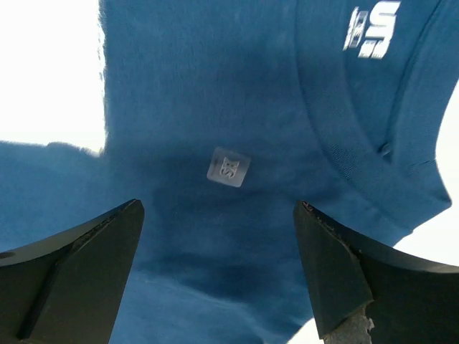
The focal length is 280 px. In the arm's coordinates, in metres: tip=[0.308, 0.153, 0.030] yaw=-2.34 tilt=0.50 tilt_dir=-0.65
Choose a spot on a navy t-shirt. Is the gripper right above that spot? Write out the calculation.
Navy t-shirt: at (328, 91)
Spot straight below the gripper: (220, 194)
Error right in the picture ≈ 0.055 m
Error up in the picture ≈ 0.059 m
Picture right, in the arm's axes = (cos(yaw), sin(yaw)) = (cos(-2.34), sin(-2.34)) = (-0.696, -0.718)
Picture up, in the arm's axes = (-sin(yaw), cos(yaw)) = (0.718, -0.696)
Move = error right × picture right + error up × picture up = 0.055 × (-0.696, -0.718) + 0.059 × (0.718, -0.696) = (0.004, -0.081) m
New position = tip + move = (0.308, 0.153) + (0.004, -0.081) = (0.312, 0.072) m
Length of the move = √(0.004² + (-0.081)²) = 0.081 m
Lined up (within 0.02 m)? 0.081 ≥ 0.02, so no
